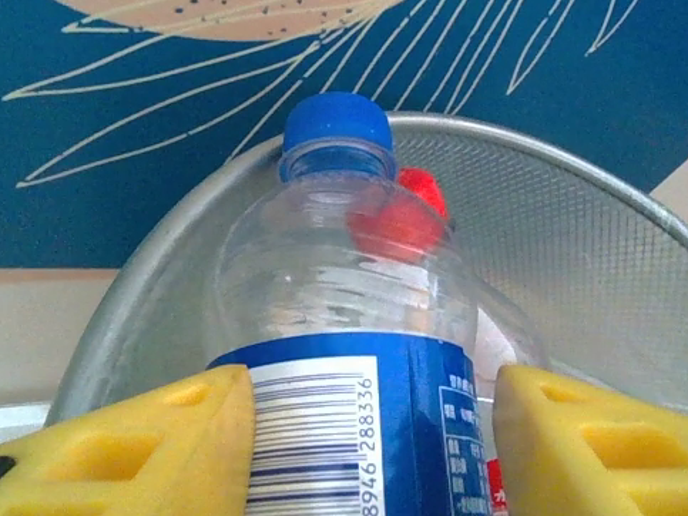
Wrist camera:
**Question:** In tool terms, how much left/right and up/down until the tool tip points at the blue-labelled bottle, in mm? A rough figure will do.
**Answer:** 5 mm to the left, 7 mm up

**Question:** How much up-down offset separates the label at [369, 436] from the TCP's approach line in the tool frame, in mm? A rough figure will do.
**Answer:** 6 mm down

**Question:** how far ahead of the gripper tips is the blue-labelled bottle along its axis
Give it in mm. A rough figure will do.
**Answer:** Around 17 mm

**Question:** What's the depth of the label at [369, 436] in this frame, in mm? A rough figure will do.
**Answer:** Around 93 mm

